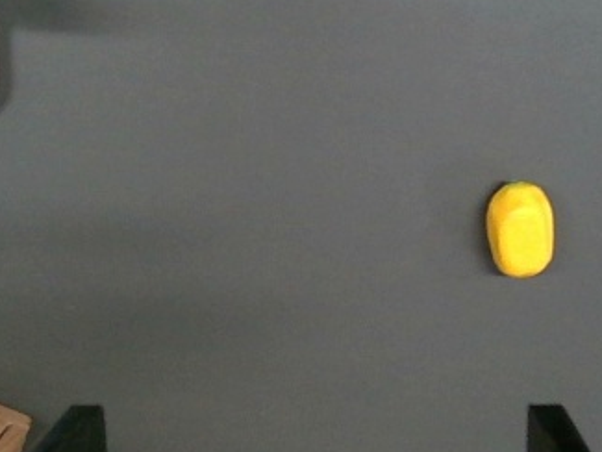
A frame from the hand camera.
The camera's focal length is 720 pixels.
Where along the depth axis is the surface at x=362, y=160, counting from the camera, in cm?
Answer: Depth: 58.5 cm.
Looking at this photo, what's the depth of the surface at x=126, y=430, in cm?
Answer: Looks like 65.8 cm.
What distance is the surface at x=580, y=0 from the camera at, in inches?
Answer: Estimated at 21.4 in.
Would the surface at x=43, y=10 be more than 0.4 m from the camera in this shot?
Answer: Yes
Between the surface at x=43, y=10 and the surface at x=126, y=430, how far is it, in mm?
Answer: Around 366 mm, point to point.
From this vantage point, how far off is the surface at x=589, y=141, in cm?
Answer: Looks like 57.6 cm.
